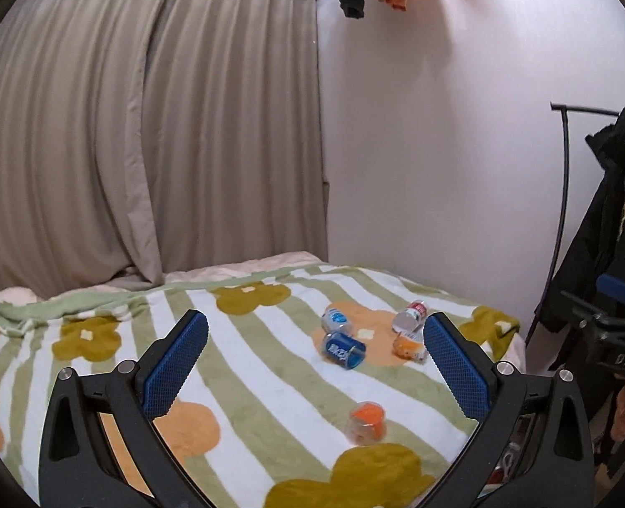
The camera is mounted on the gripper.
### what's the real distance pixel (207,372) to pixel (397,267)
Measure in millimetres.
836 mm.

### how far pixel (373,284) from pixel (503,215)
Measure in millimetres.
510 mm.

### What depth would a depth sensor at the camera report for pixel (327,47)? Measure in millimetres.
1068 mm.

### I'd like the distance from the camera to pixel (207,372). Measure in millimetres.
486 mm.

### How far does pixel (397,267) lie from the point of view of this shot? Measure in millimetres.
1043 mm.

